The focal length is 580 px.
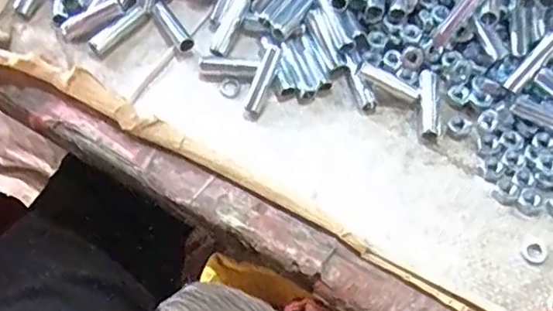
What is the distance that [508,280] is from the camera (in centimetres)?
32.3

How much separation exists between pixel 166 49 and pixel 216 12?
0.139 ft

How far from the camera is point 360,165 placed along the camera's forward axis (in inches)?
14.09

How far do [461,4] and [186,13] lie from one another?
18.3cm

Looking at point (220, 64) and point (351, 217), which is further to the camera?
point (220, 64)

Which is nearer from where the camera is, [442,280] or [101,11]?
[442,280]

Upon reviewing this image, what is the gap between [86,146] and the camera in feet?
1.202

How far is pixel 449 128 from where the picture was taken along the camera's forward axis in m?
0.365

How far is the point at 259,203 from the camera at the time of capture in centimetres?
34.4

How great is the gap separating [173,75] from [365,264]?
171 millimetres

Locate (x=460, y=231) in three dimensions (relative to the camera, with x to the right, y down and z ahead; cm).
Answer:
(10.7, 4.4, 33.8)

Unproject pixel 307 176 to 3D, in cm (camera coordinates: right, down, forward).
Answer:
(1.9, 1.2, 35.2)

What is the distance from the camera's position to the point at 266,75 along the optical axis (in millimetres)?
366

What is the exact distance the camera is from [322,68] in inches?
14.89

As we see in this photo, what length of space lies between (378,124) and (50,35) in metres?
0.225

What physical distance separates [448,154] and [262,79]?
0.409 ft

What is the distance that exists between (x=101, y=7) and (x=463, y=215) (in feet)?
0.878

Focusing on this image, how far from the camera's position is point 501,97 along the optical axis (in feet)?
1.180

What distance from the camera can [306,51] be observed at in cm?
38.2

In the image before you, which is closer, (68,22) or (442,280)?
(442,280)

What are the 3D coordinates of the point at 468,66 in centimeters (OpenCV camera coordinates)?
(12.3, -5.7, 37.2)
